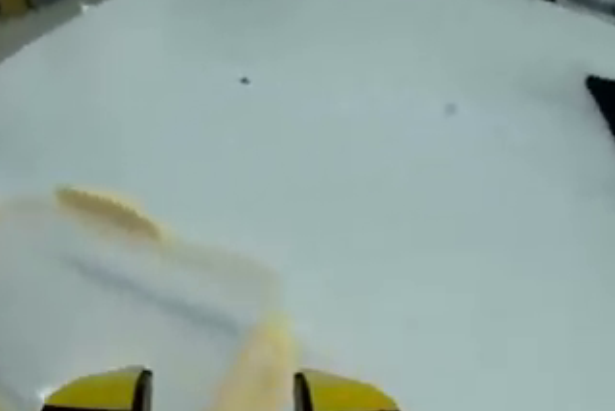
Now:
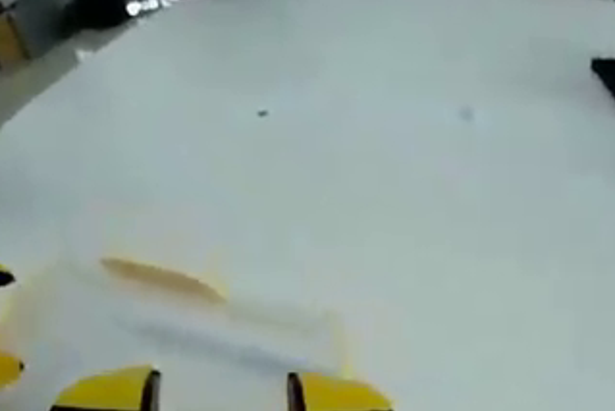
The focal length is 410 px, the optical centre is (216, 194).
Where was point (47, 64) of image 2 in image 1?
[49, 15]
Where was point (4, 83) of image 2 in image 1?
[3, 29]
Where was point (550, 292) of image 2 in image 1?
[511, 297]
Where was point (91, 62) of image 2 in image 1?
[88, 17]
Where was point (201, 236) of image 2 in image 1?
[165, 192]
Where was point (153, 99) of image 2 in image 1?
[142, 56]
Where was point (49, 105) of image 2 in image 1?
[40, 52]
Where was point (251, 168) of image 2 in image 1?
[225, 133]
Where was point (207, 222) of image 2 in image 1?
[173, 180]
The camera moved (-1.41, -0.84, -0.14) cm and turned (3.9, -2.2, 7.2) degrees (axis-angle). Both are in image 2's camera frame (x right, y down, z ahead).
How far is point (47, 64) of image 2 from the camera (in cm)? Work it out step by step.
Match in image 1: (49, 15)
Lens distortion: too large to triangulate
Depth by eye ≈ 403.3 cm
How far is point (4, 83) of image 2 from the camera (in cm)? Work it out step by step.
Match in image 1: (3, 29)
Lens distortion: too large to triangulate
Depth by eye ≈ 403.9 cm
